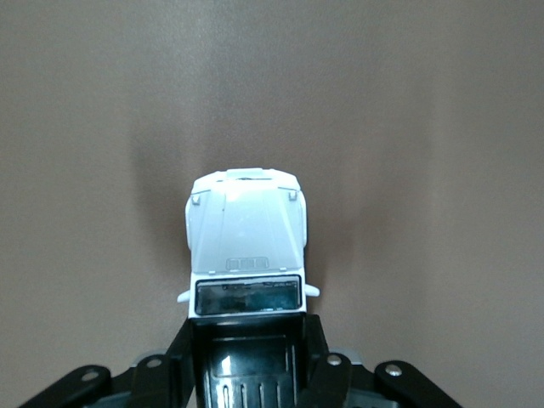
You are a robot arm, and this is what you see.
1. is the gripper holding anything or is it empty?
It looks like it has a toy vehicle between its jaws.
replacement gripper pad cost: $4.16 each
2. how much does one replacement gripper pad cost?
One replacement gripper pad costs $4.16.
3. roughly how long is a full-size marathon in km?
about 42.2 km
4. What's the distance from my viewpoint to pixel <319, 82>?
15.4 centimeters
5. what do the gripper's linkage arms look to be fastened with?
They look to be fastened with metal screws or pins.
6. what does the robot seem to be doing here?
grasping a toy car
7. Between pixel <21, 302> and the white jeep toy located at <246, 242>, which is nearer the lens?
The white jeep toy located at <246, 242>
